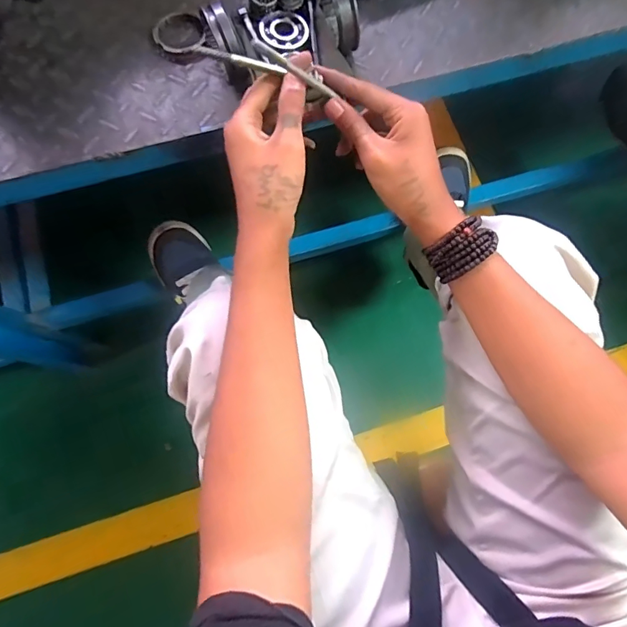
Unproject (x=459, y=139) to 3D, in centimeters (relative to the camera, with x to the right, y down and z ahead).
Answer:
(40.6, -48.5, 120.2)

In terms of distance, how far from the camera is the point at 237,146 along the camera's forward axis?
14.49 inches

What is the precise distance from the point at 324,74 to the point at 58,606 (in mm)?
1663

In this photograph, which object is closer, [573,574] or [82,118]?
[573,574]

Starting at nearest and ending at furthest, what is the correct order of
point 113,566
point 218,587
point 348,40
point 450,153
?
point 218,587, point 348,40, point 450,153, point 113,566

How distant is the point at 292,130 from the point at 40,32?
37.0 centimetres

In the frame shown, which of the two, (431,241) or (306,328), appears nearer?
(431,241)

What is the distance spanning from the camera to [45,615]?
4.567 ft

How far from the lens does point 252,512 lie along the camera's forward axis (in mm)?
339

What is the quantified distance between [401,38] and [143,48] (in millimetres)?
293

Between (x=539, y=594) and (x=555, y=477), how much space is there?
0.367ft

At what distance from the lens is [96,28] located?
0.51m

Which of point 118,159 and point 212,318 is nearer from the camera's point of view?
point 212,318

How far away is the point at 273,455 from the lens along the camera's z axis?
360mm

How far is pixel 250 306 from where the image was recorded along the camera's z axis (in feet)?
1.20

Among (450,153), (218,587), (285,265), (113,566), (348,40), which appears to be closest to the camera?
(218,587)

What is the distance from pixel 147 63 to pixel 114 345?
80.3cm

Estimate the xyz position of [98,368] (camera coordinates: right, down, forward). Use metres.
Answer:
(-0.526, 0.132, 1.160)

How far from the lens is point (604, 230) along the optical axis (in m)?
1.25

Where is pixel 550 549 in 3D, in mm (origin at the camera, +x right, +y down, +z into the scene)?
(222, 221, 419)

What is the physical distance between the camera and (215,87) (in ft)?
1.62

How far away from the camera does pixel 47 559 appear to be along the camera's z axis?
1.42 metres

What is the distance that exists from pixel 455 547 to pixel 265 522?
27.0cm
